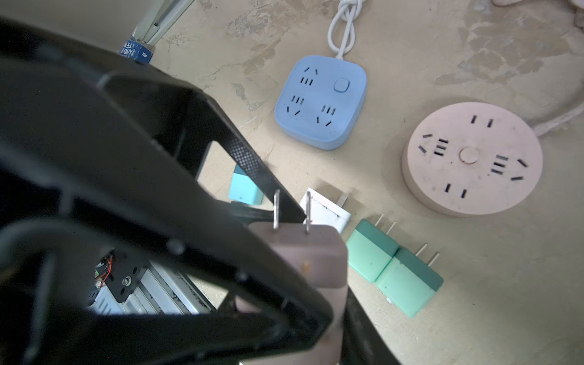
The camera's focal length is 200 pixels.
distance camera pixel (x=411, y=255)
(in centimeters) 19.2 cm.
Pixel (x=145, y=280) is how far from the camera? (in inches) 12.3 in.
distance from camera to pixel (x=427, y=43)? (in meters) 0.247 m.
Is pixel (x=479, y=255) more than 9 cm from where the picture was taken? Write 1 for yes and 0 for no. 1
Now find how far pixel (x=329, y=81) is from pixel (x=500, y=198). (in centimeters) 19.4 cm.
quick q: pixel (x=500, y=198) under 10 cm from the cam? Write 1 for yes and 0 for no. 0
